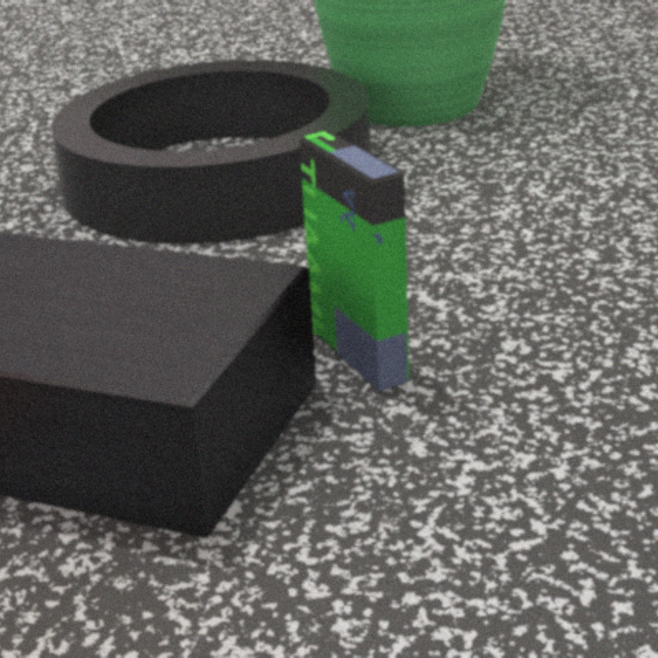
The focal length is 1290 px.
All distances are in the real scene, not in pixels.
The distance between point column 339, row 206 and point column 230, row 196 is 9cm.
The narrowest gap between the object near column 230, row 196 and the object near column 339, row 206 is 6cm.
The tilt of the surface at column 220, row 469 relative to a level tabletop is 90°.
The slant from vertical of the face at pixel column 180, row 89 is 0°.
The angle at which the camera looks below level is 28°.
